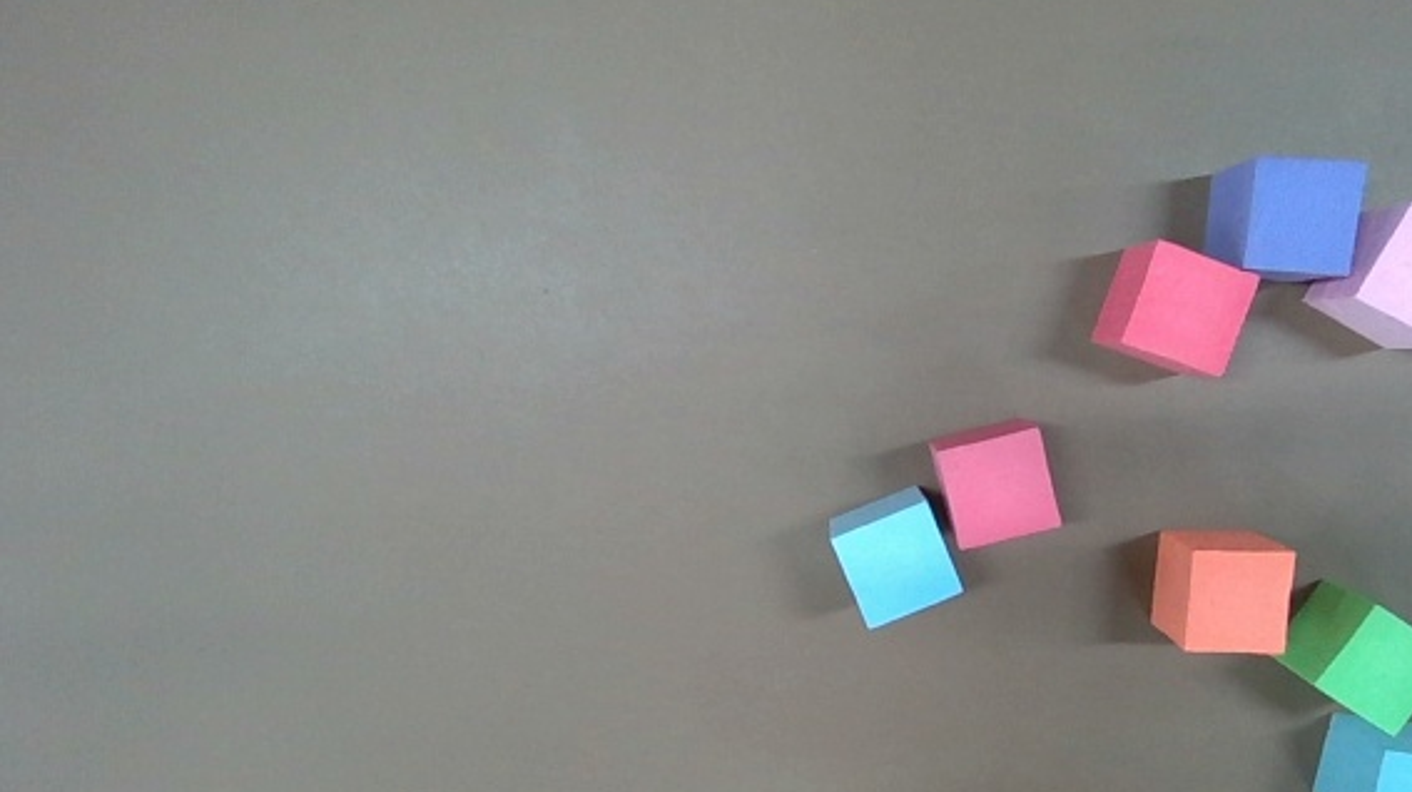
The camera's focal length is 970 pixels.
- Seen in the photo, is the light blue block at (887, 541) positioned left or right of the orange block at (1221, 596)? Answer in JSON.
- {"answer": "left"}
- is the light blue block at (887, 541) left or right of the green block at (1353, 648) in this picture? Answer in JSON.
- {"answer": "left"}
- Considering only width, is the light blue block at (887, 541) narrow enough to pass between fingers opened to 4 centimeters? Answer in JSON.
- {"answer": false}
